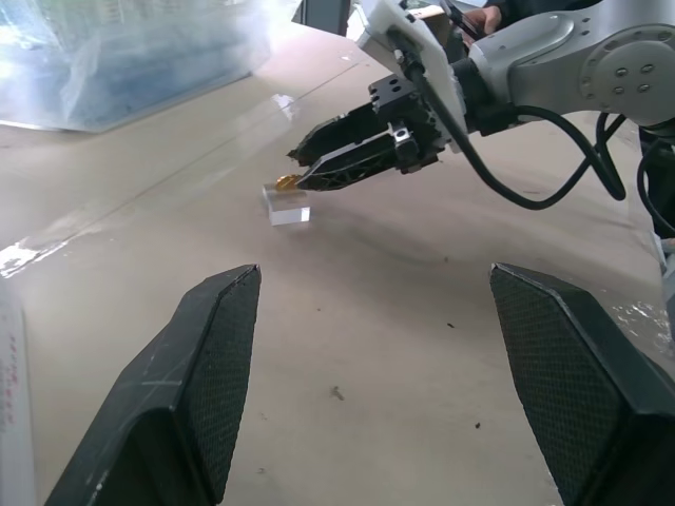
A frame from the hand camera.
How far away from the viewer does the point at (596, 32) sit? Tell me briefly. The camera is 9.1 in from the point at (596, 32).
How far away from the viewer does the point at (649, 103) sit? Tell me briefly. The camera is 9.6 in from the point at (649, 103).
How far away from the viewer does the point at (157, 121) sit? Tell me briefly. The camera is 15.5 in from the point at (157, 121).
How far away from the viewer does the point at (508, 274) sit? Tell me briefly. The camera is 3.6 in from the point at (508, 274).
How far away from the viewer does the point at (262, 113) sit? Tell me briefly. The camera is 17.5 in from the point at (262, 113).
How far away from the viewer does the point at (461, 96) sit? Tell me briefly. The camera is 10.2 in from the point at (461, 96).
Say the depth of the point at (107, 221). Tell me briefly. I'd estimate 10.5 in.
